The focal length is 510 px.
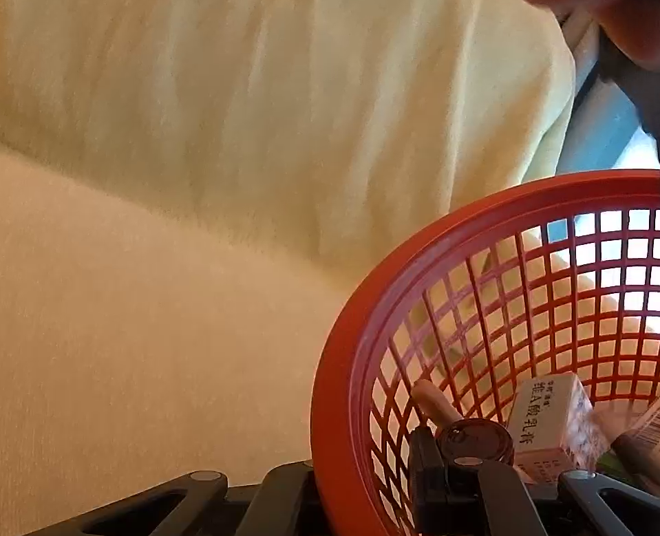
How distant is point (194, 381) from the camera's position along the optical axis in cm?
34.8

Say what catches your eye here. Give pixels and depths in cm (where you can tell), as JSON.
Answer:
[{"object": "pink-white box", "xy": [555, 425]}, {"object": "round red plastic basket", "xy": [597, 198], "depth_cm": 19.0}]

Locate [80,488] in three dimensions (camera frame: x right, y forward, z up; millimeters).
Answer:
(-128, 218, -103)

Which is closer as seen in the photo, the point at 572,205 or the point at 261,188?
the point at 572,205

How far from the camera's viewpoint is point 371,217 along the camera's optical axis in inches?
24.59

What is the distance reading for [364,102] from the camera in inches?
22.13

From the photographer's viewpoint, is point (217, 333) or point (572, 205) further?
point (217, 333)

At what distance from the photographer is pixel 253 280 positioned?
0.543m

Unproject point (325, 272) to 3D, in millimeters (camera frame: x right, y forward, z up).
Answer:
(-5, 636, -5)

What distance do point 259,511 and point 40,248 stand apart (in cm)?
38.9

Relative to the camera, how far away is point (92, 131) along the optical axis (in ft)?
1.633

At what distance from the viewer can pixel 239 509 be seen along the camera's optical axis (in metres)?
0.084

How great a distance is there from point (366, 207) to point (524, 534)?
1.849 feet

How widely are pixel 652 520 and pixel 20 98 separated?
0.607 metres

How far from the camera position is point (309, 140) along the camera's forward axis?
1.857 feet

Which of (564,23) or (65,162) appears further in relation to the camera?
(564,23)

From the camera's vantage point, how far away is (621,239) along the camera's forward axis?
191 mm

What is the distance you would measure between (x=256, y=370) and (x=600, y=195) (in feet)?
0.956
